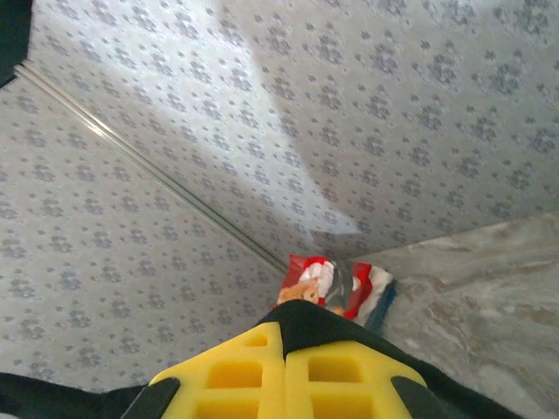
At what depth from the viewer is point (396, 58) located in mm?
517

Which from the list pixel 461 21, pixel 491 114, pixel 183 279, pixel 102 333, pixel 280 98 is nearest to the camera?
pixel 461 21

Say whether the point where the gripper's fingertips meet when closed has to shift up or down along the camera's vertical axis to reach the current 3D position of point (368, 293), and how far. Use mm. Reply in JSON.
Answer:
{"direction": "down", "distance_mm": 150}

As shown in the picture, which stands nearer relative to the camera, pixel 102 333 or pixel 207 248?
pixel 102 333

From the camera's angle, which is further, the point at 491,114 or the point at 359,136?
the point at 359,136

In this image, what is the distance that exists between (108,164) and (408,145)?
73.2 cm

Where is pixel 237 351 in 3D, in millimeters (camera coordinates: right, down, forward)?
(-9, 31, 73)

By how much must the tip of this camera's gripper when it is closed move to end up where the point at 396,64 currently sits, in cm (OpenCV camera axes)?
(17.8, -26.0, 42.9)

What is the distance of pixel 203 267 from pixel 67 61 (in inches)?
23.59

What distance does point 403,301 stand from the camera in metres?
0.745

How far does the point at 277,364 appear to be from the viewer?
0.222 feet

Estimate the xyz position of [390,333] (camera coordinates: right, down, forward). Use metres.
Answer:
(0.233, 0.263, 0.719)

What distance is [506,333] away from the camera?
1.818 ft

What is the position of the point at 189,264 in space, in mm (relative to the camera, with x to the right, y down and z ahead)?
(-255, 151, 947)

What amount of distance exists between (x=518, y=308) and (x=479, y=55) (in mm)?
411

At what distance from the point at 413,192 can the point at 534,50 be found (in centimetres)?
32.1

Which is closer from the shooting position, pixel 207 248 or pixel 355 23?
pixel 355 23

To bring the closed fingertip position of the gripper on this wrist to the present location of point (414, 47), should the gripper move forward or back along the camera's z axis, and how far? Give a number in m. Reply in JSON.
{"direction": "forward", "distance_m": 0.403}

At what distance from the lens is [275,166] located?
79.4 cm

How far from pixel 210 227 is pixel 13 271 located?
0.477 m

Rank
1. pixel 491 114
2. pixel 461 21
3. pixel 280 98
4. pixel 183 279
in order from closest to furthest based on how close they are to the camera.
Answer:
pixel 461 21, pixel 491 114, pixel 280 98, pixel 183 279

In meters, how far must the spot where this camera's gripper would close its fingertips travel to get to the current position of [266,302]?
1.012

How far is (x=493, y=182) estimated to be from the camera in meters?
0.624

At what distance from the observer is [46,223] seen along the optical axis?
76.1 centimetres

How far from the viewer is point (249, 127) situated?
2.392 feet

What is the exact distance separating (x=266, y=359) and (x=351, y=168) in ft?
2.226

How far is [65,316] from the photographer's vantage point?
2.409 feet
